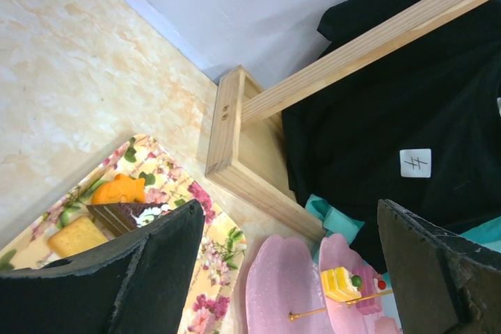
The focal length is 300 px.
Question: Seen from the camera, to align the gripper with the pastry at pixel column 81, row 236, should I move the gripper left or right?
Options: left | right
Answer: left

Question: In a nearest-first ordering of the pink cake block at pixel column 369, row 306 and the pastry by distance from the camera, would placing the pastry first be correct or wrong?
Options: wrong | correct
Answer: correct

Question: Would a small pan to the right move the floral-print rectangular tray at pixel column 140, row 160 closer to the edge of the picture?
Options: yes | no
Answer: yes

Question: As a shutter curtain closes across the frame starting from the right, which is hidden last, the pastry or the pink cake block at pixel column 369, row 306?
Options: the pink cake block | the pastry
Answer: the pastry

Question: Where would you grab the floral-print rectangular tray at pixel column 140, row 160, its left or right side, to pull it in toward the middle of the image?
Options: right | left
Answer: right

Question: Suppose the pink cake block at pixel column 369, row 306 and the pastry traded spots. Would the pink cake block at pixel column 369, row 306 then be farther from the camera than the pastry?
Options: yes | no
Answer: no

